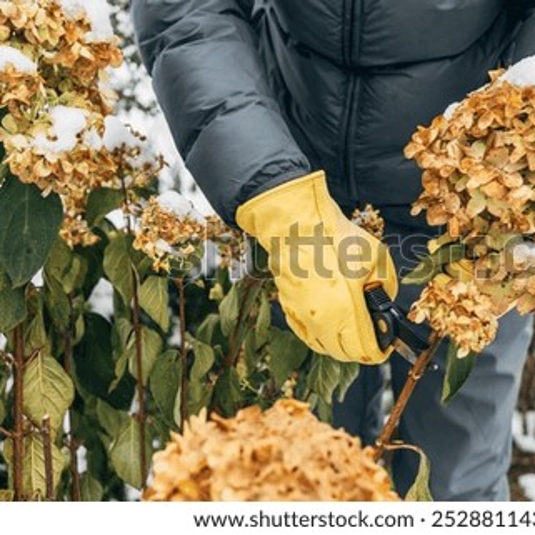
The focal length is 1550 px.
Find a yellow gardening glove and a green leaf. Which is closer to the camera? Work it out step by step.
Yellow gardening glove: pixel (320, 267), depth ≈ 135.1 cm
Green leaf: pixel (99, 364), depth ≈ 158.5 cm
Compare the depths: 135.1 < 158.5
Answer: yellow gardening glove
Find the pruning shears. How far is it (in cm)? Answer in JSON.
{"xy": [395, 325], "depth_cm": 134.0}
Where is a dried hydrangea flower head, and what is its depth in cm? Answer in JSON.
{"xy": [509, 204], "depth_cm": 117.5}
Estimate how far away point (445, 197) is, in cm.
119.4
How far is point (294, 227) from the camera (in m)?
1.360
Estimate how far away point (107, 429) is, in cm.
161.9
